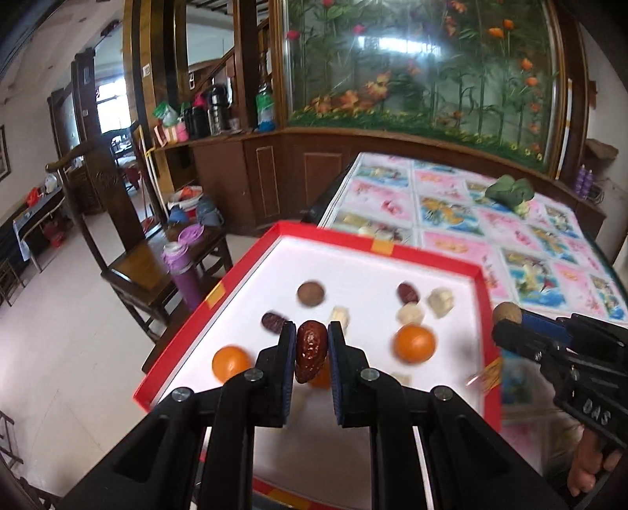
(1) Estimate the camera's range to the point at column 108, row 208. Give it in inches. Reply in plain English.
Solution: By my estimate, the point at column 108, row 208 is 26.3 inches from the camera.
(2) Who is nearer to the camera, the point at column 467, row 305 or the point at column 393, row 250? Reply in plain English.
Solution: Checking the point at column 467, row 305 against the point at column 393, row 250, the one with less depth is the point at column 467, row 305.
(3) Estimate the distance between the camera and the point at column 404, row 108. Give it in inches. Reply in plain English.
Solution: In this image, the depth of the point at column 404, row 108 is roughly 43.3 inches.
